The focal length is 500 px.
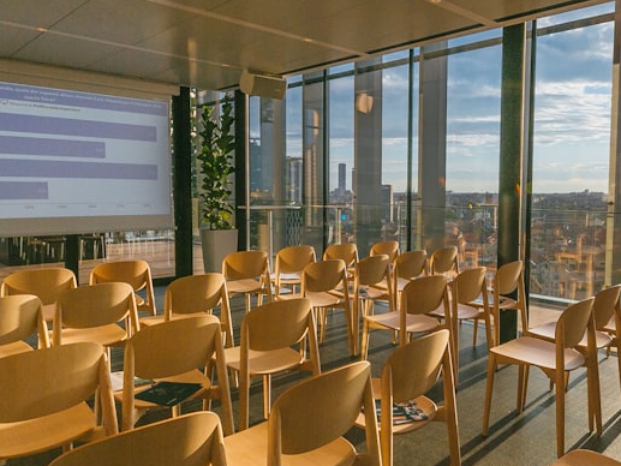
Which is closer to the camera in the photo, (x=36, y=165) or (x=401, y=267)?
(x=401, y=267)

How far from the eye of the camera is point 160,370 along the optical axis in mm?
2285

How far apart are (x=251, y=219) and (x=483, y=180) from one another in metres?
3.88

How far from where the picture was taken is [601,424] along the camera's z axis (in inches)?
108

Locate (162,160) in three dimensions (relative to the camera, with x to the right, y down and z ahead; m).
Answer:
(-2.00, -1.02, 7.48)

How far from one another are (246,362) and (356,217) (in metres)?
4.61

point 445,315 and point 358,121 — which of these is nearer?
point 445,315

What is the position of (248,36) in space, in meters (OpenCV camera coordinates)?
(-0.58, -1.96, 5.16)

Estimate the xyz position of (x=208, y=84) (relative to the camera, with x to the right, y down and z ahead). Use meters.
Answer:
(-1.41, -2.15, 7.60)

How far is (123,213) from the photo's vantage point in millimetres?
7221

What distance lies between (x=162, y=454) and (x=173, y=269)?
6.94m

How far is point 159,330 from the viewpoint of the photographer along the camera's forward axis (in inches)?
86.9

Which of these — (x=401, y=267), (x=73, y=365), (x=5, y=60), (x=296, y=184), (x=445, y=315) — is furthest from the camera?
(x=296, y=184)

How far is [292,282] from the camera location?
5.12 m

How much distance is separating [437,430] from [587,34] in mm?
3796

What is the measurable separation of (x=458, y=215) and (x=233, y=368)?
352 centimetres

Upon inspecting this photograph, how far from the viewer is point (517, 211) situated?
4.61 m

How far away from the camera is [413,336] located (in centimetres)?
405

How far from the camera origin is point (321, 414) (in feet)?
5.35

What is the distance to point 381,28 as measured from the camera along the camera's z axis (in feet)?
15.4

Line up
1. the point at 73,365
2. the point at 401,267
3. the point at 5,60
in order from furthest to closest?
1. the point at 5,60
2. the point at 401,267
3. the point at 73,365

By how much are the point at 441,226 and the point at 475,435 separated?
323 centimetres
